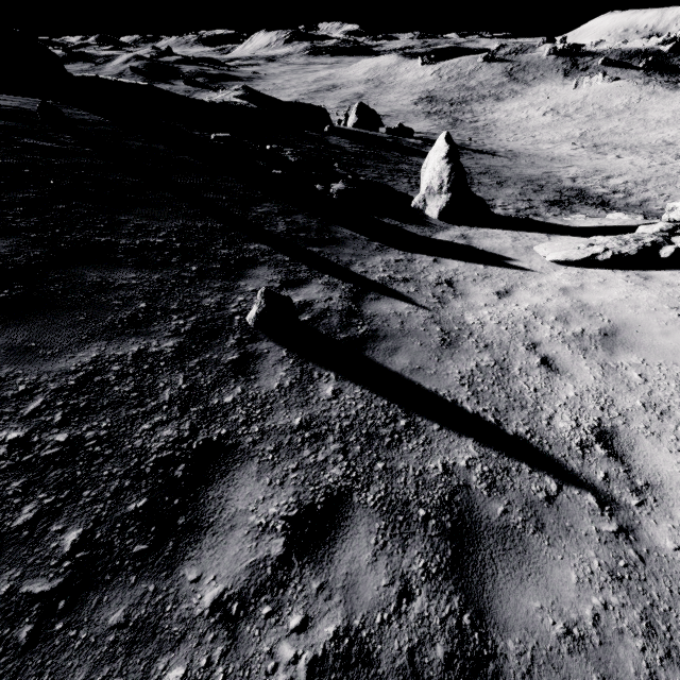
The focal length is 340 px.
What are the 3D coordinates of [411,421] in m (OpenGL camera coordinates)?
(0.77, -0.87, -3.64)

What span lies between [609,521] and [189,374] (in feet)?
13.8

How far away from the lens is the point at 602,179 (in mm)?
26094

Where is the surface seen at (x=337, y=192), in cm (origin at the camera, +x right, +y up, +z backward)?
(-9, 509, -1175)

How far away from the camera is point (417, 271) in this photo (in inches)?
299

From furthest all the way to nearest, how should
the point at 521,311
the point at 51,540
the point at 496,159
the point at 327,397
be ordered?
1. the point at 496,159
2. the point at 521,311
3. the point at 327,397
4. the point at 51,540

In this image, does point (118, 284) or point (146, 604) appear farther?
point (118, 284)

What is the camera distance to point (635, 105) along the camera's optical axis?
56969mm

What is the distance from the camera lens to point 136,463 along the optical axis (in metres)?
2.69

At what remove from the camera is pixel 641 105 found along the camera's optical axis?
185ft

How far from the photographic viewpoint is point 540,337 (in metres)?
5.33

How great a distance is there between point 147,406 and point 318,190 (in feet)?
34.6

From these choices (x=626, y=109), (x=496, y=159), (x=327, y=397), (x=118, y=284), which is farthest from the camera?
(x=626, y=109)

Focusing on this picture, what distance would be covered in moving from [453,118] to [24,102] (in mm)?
75226

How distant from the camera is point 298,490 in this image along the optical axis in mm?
2777

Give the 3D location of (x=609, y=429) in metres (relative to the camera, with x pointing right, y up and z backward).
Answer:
(3.06, -1.02, -3.87)

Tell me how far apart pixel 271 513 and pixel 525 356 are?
416 centimetres

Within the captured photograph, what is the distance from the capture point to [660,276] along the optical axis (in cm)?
707

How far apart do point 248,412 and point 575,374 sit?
4.30 m

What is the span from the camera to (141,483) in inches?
101

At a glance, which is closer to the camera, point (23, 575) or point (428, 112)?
point (23, 575)

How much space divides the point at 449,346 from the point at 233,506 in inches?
143

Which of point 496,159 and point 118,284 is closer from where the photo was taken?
point 118,284
